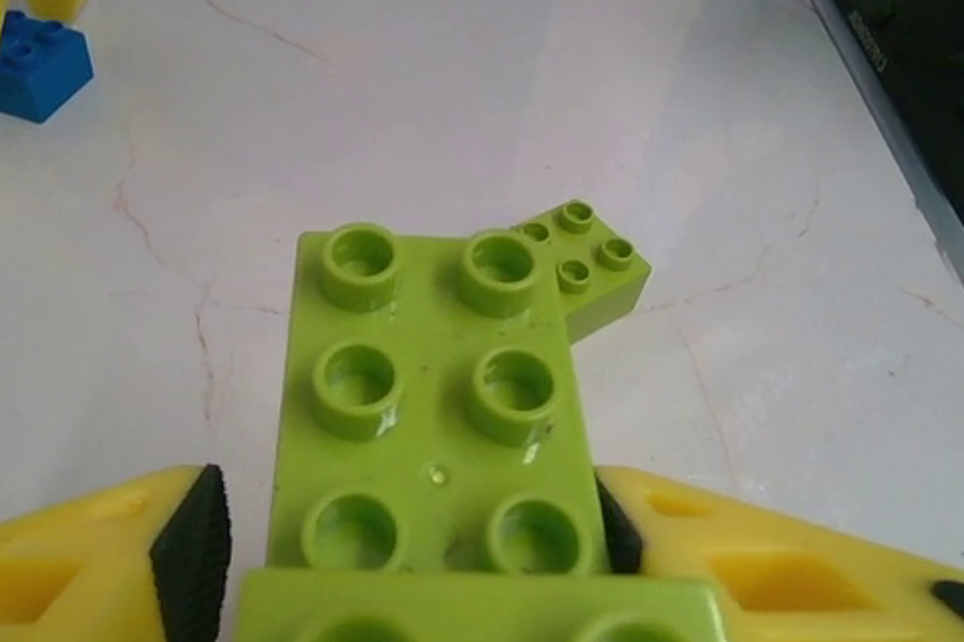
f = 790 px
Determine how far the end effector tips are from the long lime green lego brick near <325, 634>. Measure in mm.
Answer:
Approximately 40 mm.
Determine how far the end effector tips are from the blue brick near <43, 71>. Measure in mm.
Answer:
Approximately 222 mm.
